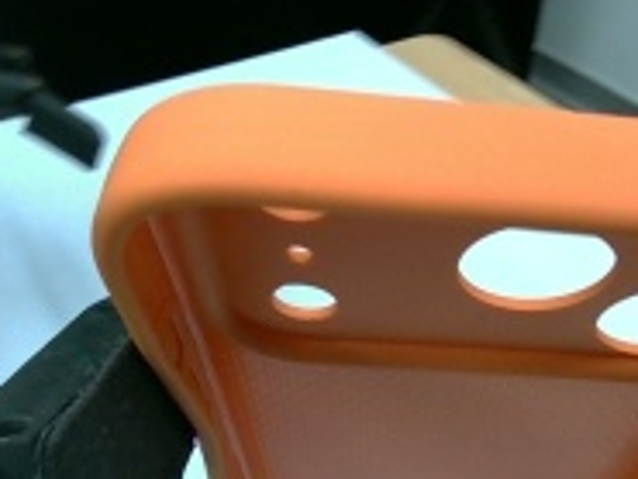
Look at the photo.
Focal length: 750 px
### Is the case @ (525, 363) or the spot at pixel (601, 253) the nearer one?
That's the case @ (525, 363).

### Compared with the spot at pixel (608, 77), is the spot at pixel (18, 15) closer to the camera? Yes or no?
Yes.

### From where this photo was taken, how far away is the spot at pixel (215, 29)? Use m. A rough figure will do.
I'd estimate 1.3 m.

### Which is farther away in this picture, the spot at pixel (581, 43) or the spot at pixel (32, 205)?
The spot at pixel (581, 43) is more distant.

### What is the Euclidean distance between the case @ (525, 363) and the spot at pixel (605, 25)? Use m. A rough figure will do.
They're about 1.8 m apart.

